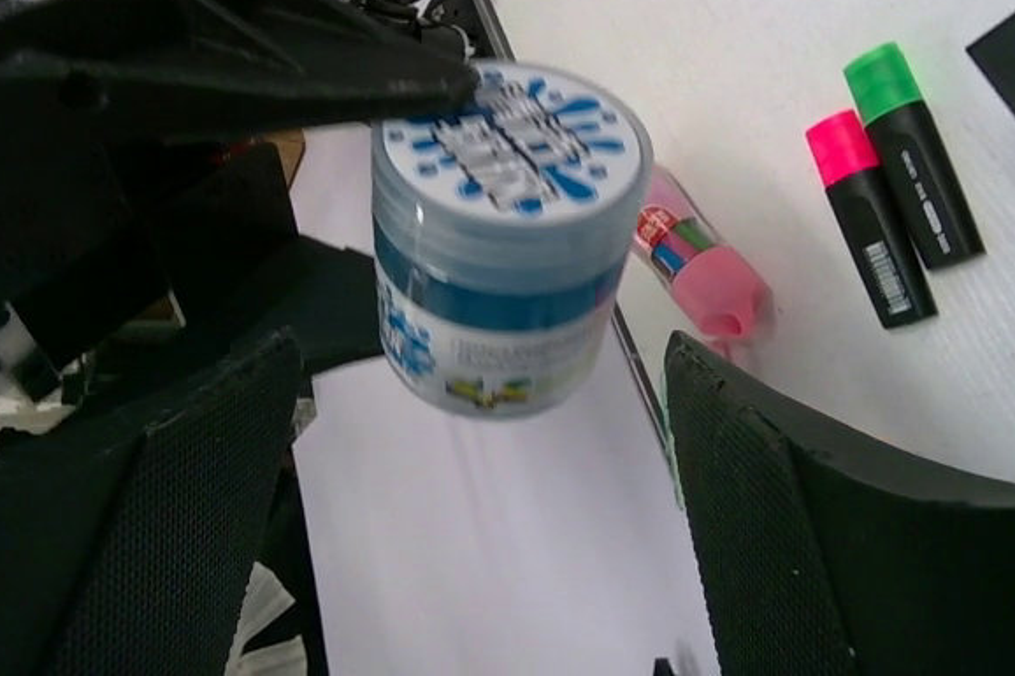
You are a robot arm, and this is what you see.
<question>I'd like the real length of the black marker @ (903,132), please. Round it.</question>
<answer>About 10 cm.</answer>
<question>farther from camera: the black marker @ (903,132) or the blue label @ (485,311)?</question>
<answer>The black marker lies farther out.</answer>
<question>Work out how far the pink cap @ (840,148) is from the camera's viewpoint. Round it.</question>
<answer>It's about 33 cm away.</answer>
<question>Could you work out the distance between the blue label @ (485,311) and the pink cap @ (840,148)? Round it.</question>
<answer>Best guess: 25 cm.</answer>
